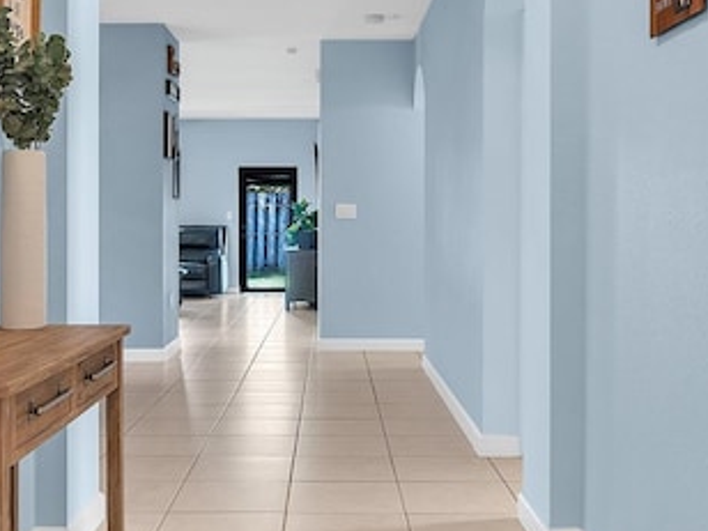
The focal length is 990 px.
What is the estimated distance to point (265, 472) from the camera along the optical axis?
13.6 feet

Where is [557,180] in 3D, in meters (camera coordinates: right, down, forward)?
(0.61, -0.26, 2.98)

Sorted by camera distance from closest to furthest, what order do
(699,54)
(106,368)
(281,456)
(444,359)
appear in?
1. (699,54)
2. (106,368)
3. (281,456)
4. (444,359)

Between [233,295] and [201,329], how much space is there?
5019mm

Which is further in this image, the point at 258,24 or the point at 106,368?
the point at 258,24

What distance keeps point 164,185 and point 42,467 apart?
15.6 ft

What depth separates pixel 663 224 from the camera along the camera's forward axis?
7.46 feet

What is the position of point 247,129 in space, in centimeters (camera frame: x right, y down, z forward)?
(-166, -210, 1531)

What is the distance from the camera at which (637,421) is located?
2456 millimetres

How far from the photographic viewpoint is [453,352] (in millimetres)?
5567

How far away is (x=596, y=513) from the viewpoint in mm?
2862

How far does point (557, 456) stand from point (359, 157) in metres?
5.34

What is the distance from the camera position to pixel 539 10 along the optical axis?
124 inches

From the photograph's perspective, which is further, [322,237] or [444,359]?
[322,237]

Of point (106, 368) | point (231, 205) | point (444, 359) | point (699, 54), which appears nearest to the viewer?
point (699, 54)

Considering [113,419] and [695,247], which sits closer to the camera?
[695,247]

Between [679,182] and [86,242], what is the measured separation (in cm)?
194

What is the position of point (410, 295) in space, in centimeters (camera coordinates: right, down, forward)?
(47, 25, 823)

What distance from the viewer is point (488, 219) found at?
470 centimetres

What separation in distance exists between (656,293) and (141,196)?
5755mm

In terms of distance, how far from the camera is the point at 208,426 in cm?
509

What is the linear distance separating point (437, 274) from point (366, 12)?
204 cm

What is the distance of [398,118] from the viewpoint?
8141 millimetres
